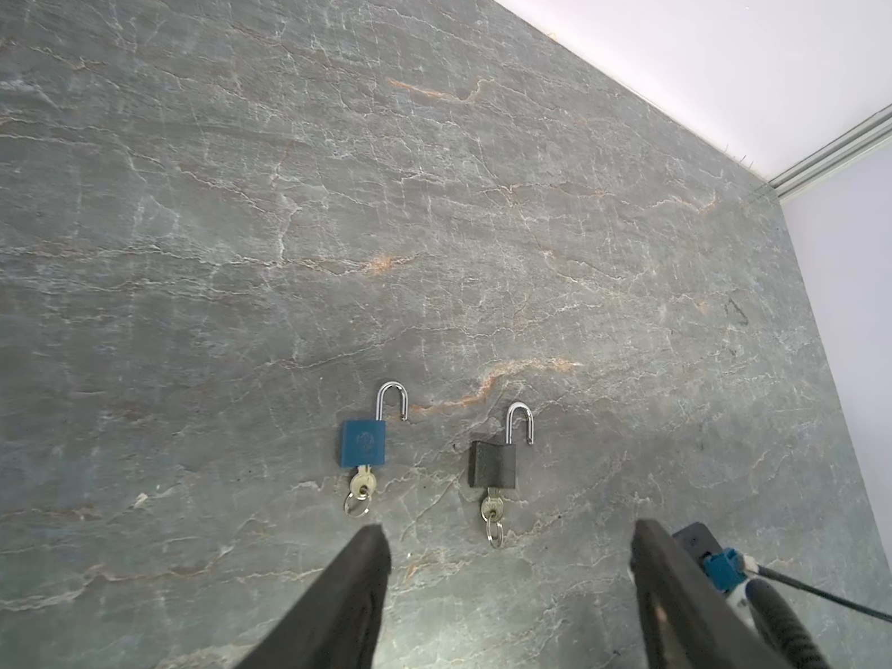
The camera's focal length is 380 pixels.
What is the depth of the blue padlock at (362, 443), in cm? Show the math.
Physical size ≈ 2.6 cm
Opposite edges: (342, 435), (384, 453)
Apparent size = √((384 - 342)² + (453 - 435)²) = 46 px
Depth = focal length × physical size / apparent size = 380 × 2.6 / 46 = 21.5 cm
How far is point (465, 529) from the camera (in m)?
0.248
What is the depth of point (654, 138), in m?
0.539
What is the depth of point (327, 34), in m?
0.316
